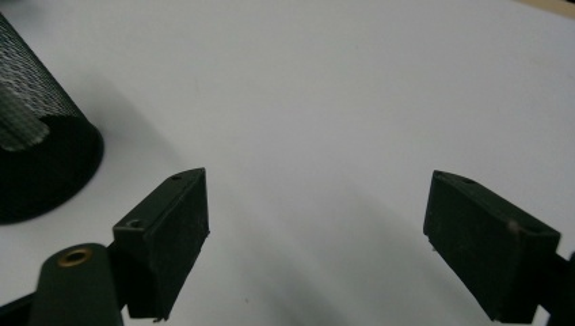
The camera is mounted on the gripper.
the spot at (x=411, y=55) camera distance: 10 in
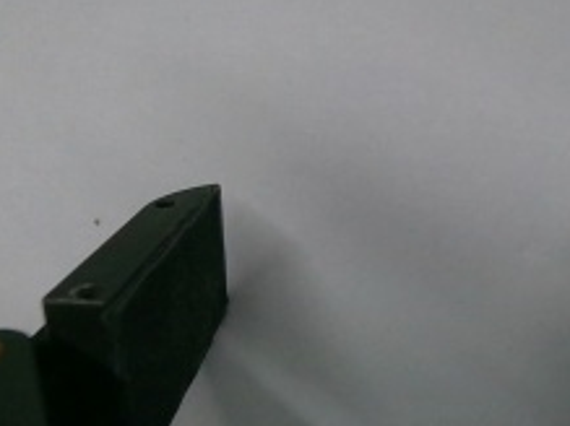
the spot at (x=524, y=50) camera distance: 5 in
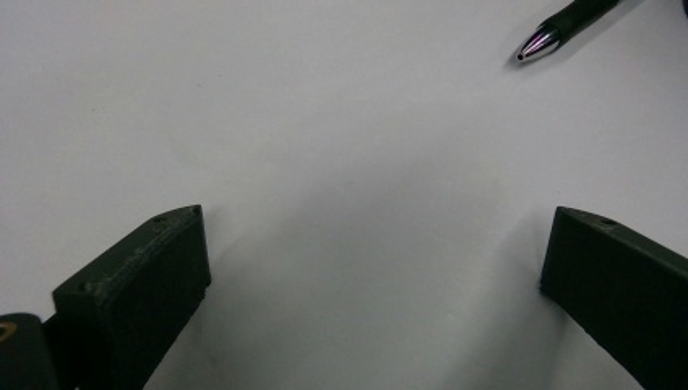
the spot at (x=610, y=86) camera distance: 5 in
